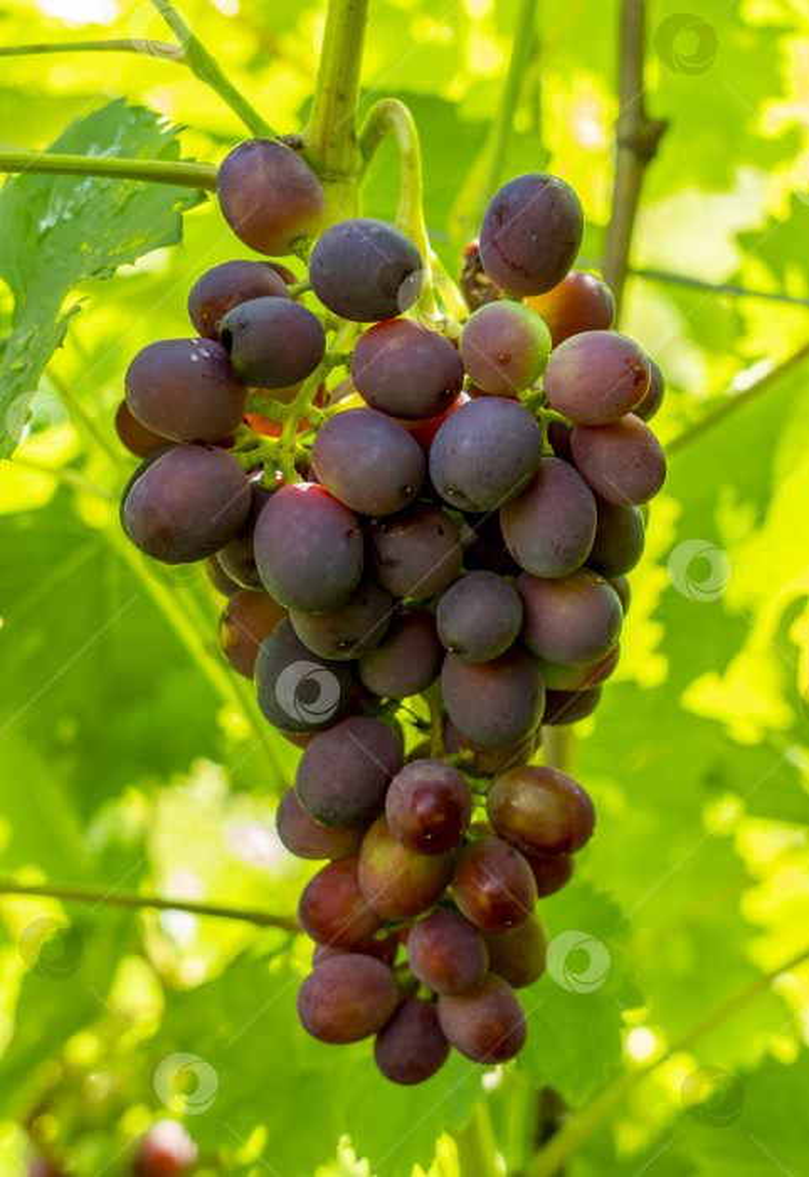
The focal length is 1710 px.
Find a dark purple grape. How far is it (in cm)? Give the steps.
Position in the image: (308, 548)
Endpoints: (293, 485), (322, 607)
Apparent span = sqrt((322 - 293)^2 + (607 - 485)^2) = 125 px
True span ≈ 2.3 cm
Distance = focal length * true span / apparent span = 1710 * 2.3 / 125 = 31.5 cm
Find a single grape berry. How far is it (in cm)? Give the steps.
Position in the image: (532, 234)
Endpoints: (513, 293), (550, 175)
Apparent span = sqrt((550 - 513)^2 + (293 - 175)^2) = 124 px
True span ≈ 2.3 cm
Distance = focal length * true span / apparent span = 1710 * 2.3 / 124 = 31.7 cm
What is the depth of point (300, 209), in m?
0.336
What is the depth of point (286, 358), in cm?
31.7
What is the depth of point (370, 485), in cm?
31.0
